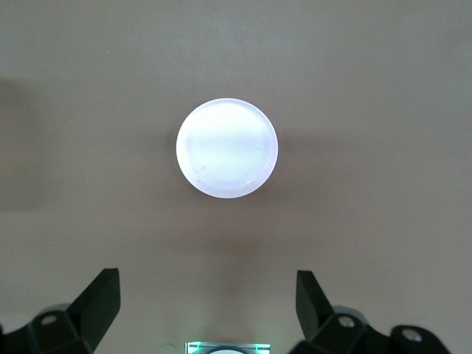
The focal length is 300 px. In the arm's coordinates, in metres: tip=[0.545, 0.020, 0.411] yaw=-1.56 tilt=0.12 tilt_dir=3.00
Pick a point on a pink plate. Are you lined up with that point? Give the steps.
Pink plate: at (226, 148)
Spot straight below the gripper: (226, 148)
Gap right in the image ≈ 0.000 m
Gap up in the image ≈ -0.001 m
Image right, in the arm's axes = (cos(yaw), sin(yaw)) = (cos(-1.56), sin(-1.56)) = (0.011, -1.000)
Image up, in the arm's axes = (-sin(yaw), cos(yaw)) = (1.000, 0.011)
Move = gap right × image right + gap up × image up = 0.000 × (0.011, -1.000) + (-0.001) × (1.000, 0.011) = (-0.001, 0.000) m
Goal = tip + move = (0.545, 0.020) + (-0.001, 0.000) = (0.544, 0.020) m
Distance to move = √((-0.001)² + 0.000²) = 0.001 m
Lined up (within 0.02 m)? 0.001 < 0.02, so yes
